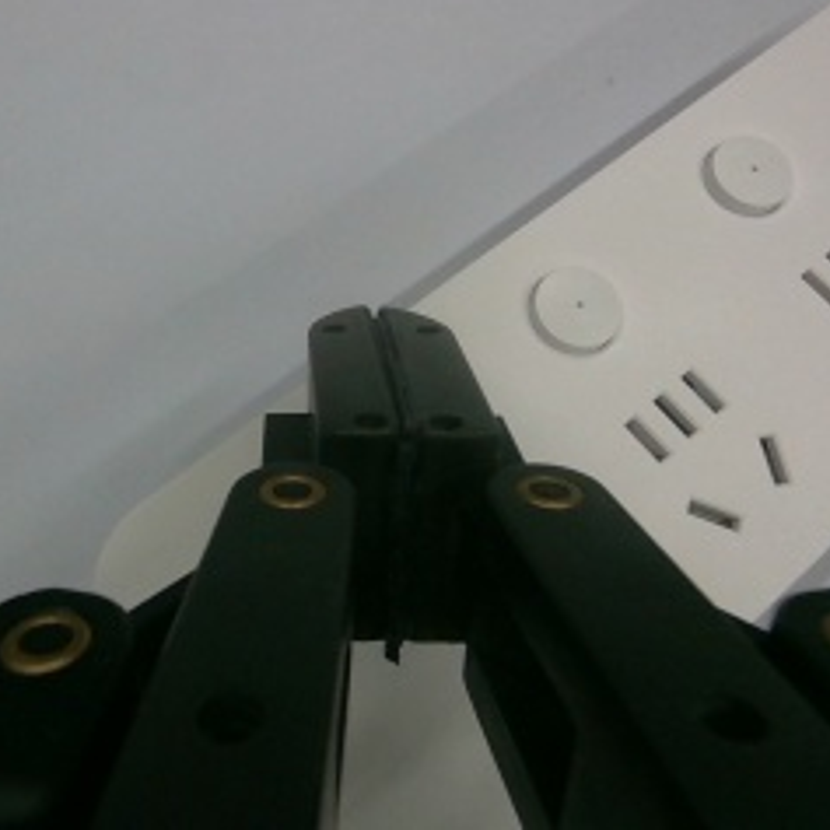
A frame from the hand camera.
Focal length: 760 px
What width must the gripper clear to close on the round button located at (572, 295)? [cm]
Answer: ~1.4 cm
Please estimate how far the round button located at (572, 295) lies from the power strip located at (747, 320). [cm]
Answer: ~2.9 cm
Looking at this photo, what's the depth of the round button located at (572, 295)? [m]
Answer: ~0.121 m
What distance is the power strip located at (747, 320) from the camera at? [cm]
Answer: ~12.2 cm
